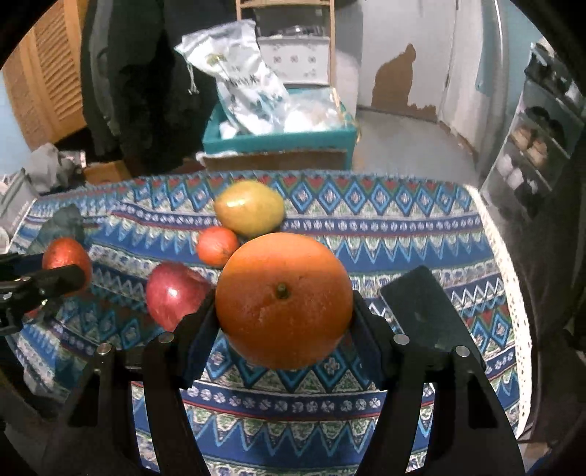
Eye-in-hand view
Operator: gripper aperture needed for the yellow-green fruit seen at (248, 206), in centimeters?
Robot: 7.7 cm
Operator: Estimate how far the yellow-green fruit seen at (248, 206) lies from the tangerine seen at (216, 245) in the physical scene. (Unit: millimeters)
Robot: 52 mm
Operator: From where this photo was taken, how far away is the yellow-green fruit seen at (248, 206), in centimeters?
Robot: 23.1 cm
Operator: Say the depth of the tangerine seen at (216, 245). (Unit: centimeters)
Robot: 22.8 cm
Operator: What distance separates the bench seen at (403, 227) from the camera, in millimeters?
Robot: 271 mm
